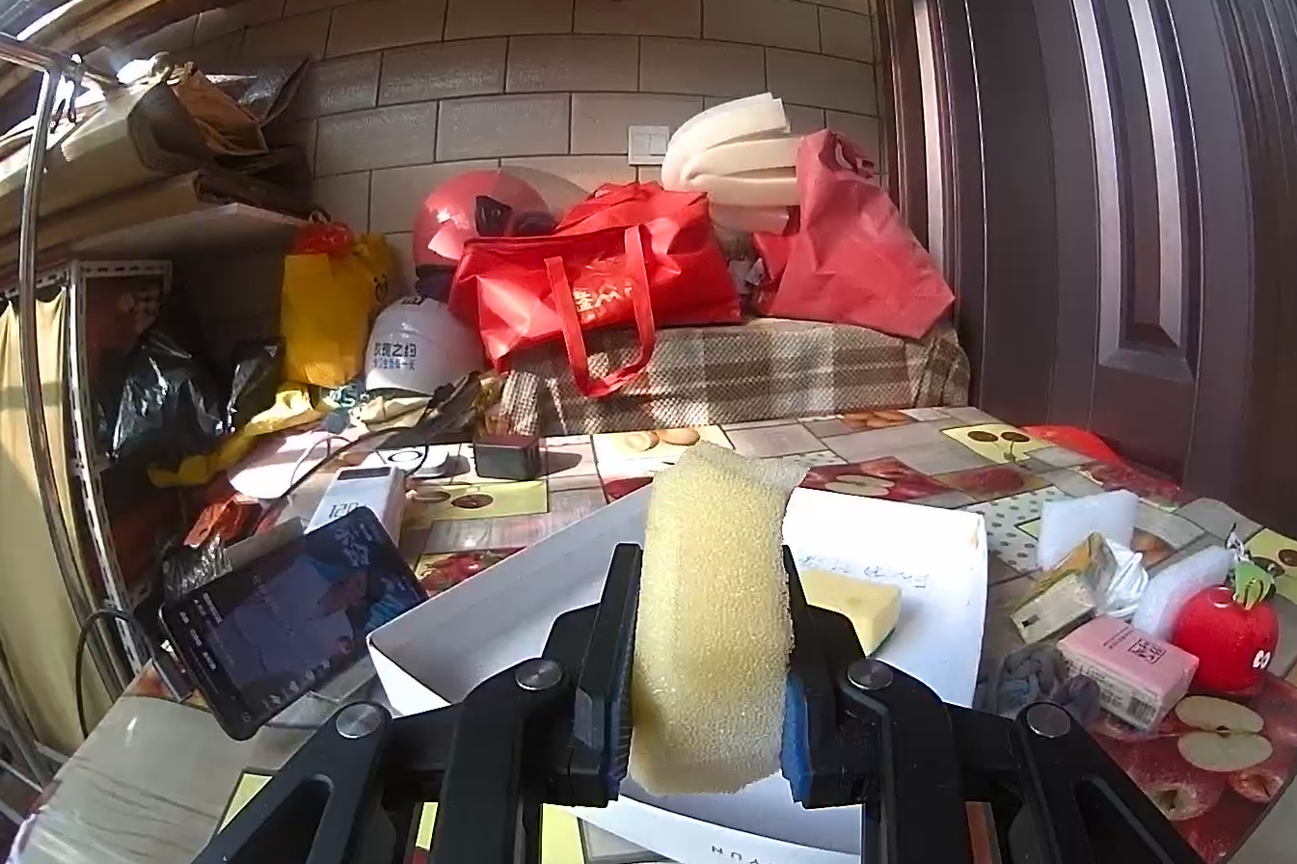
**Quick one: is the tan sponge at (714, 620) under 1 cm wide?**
no

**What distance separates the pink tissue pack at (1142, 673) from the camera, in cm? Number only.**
21.4

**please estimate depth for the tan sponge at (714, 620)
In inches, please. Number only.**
3.5

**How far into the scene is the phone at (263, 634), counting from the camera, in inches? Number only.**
9.1

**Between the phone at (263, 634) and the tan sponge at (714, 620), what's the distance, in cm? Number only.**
27.6

